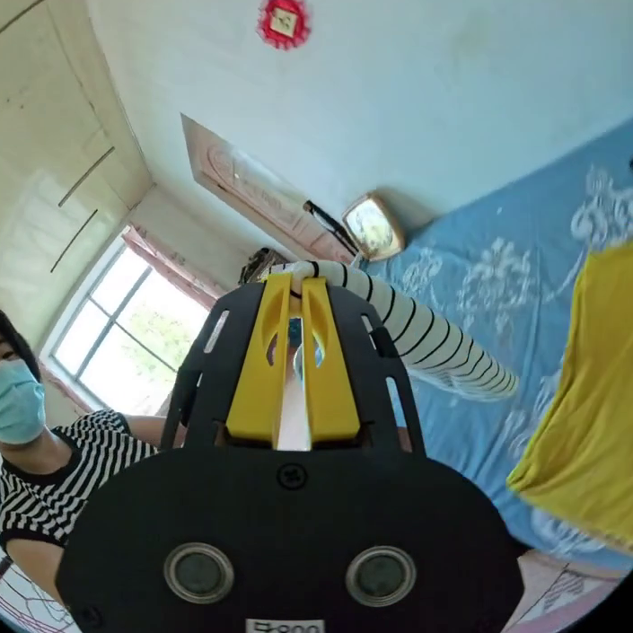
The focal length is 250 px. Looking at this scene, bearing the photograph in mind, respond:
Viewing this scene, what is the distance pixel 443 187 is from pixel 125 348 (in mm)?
4985

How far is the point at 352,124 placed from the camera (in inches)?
42.30

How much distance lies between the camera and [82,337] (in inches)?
134.89

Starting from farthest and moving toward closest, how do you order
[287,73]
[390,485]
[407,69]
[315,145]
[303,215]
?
[303,215] > [315,145] > [287,73] > [407,69] > [390,485]

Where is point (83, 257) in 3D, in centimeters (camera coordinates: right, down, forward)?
(-384.0, -86.2, 295.3)

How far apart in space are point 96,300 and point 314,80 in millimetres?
4937

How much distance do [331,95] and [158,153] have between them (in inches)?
116.19

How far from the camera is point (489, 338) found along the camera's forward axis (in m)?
0.663

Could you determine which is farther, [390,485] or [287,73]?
[287,73]

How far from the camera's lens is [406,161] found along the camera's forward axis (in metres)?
1.122

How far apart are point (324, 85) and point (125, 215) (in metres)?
4.237

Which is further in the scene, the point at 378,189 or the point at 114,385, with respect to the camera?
the point at 114,385

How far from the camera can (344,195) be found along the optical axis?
1.641 m

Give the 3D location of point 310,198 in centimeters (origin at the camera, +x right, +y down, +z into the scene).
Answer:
(-4.2, -95.2, 189.9)

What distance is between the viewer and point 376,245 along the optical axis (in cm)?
172.4

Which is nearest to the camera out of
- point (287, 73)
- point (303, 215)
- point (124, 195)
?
point (287, 73)

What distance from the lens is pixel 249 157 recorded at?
1921 mm

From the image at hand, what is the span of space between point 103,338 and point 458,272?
5180mm

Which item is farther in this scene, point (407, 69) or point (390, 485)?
point (407, 69)

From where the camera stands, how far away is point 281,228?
2.932 metres

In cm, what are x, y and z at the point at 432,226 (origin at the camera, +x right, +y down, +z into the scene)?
(69.4, -50.8, 133.9)

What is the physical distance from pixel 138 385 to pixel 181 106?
432.8 centimetres

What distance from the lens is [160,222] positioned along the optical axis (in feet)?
11.817
